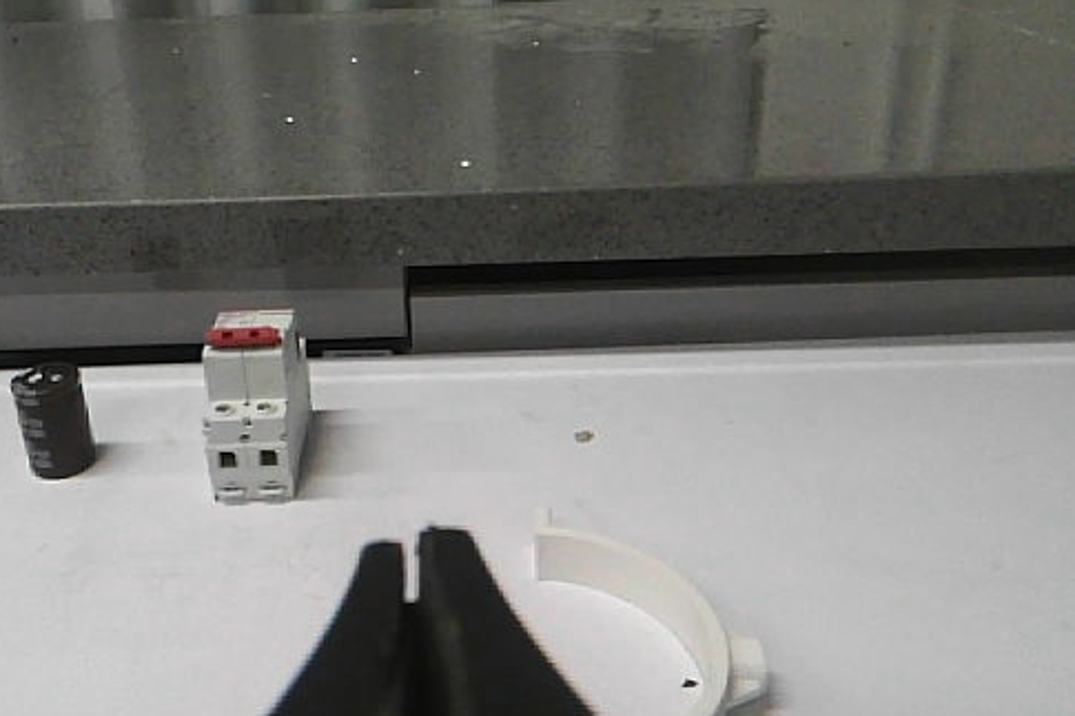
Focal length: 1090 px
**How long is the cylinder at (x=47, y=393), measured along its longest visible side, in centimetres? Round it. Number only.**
5

